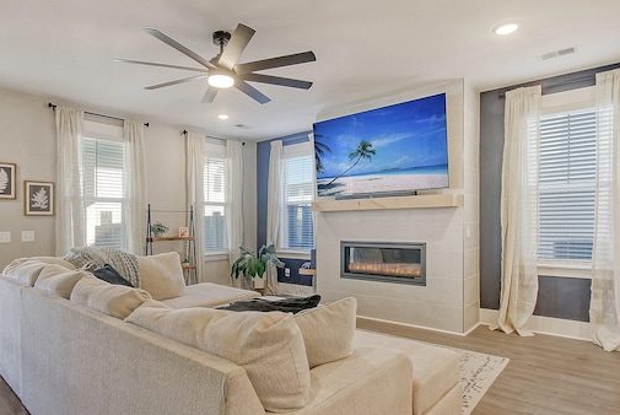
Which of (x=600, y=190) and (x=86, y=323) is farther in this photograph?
(x=600, y=190)

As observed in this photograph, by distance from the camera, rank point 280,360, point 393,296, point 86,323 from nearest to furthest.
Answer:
1. point 280,360
2. point 86,323
3. point 393,296

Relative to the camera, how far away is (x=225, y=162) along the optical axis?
251 inches

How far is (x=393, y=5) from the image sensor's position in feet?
8.98

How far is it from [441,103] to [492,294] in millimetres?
2243

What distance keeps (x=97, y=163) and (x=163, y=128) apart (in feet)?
3.73

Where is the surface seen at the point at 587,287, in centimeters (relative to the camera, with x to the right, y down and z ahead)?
(276, 81, 407)

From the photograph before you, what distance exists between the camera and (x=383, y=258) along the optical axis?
15.8 ft

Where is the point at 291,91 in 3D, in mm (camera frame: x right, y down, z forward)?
(-224, -1324, 4421)

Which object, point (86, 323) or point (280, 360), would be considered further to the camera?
point (86, 323)

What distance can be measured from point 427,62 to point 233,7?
6.47 feet

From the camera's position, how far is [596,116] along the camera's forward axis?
4.03 m

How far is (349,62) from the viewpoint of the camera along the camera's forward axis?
12.1 feet

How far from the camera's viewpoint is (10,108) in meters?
3.99

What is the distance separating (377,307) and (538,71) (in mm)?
3051

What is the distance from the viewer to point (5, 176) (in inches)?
154

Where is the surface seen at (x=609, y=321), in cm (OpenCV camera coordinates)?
(282, 108, 386)

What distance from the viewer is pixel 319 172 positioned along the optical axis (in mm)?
5328

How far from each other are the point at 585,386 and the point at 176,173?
5150mm

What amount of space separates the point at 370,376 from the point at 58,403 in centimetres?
161

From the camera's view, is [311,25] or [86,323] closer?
[86,323]

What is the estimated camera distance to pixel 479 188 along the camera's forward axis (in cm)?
468

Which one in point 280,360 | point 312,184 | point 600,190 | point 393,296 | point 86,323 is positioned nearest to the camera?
point 280,360
